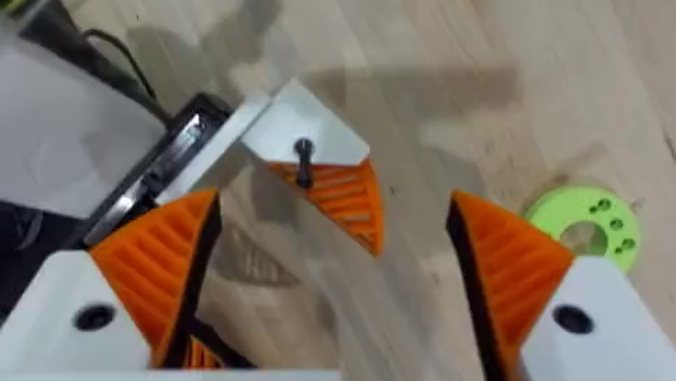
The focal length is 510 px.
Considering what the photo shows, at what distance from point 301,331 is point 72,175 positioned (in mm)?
286

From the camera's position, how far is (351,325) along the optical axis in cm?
44.2

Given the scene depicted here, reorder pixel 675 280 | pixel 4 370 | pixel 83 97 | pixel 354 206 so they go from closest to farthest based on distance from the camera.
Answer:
pixel 4 370, pixel 83 97, pixel 354 206, pixel 675 280

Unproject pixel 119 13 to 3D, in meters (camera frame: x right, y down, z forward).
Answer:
(-0.171, -0.139, 0.391)

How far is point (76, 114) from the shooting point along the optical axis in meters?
0.18

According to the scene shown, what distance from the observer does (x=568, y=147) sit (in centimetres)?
40.6

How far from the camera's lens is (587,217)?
0.40 meters

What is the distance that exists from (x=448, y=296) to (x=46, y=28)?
0.35m

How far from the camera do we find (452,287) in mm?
432

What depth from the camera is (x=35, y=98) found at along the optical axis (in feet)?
0.55

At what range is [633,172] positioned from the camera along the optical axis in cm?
40.9

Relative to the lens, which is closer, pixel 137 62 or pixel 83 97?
pixel 83 97

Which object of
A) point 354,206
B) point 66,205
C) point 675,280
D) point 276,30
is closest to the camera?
point 66,205

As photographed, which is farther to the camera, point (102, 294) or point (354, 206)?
point (354, 206)

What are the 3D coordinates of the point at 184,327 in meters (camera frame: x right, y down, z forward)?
(-0.038, 0.033, 0.125)

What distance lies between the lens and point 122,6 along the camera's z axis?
0.39 meters

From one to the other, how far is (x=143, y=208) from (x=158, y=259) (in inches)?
4.03

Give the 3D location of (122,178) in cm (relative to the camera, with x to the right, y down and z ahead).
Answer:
(-9.5, -0.5, 22.2)

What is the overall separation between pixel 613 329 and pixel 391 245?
0.31 meters

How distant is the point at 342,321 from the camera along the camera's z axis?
1.449 ft

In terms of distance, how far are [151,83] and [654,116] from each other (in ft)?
1.29

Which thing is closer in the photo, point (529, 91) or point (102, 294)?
point (102, 294)

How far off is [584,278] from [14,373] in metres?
0.13
